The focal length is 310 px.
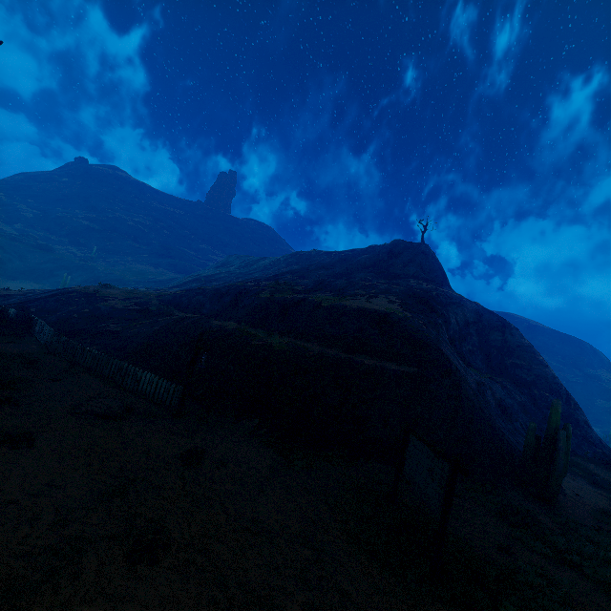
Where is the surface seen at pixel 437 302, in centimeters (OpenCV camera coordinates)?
(1173, -30, 2709)

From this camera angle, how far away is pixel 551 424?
1279 cm

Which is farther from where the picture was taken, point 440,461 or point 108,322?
point 108,322

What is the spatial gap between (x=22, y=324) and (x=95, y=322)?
451 centimetres

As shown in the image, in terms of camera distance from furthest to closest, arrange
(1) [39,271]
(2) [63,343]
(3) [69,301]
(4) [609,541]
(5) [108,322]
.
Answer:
(1) [39,271] > (3) [69,301] > (5) [108,322] > (2) [63,343] > (4) [609,541]

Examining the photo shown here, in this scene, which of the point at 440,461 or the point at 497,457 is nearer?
the point at 440,461

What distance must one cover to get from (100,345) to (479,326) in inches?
1244

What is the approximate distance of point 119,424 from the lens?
352 inches

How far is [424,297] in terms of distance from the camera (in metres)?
26.7

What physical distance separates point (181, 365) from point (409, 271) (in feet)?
93.0

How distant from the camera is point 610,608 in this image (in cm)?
645

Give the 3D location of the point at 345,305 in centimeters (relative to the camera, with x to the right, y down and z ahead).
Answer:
(247, 3, 1908)

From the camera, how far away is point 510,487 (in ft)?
41.3

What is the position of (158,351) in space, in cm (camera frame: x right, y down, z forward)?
(-814, 256, 1686)

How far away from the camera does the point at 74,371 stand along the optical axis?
13.3 meters

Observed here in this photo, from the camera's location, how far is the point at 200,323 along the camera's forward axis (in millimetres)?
18344

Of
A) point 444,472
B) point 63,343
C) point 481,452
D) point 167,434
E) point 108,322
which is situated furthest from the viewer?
point 108,322

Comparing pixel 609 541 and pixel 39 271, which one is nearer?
pixel 609 541

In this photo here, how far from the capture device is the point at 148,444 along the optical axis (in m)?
8.21

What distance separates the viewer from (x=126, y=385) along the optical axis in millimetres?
12617

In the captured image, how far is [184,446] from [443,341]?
17469 mm

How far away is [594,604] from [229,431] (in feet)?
32.6

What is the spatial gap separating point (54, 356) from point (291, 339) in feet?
38.7
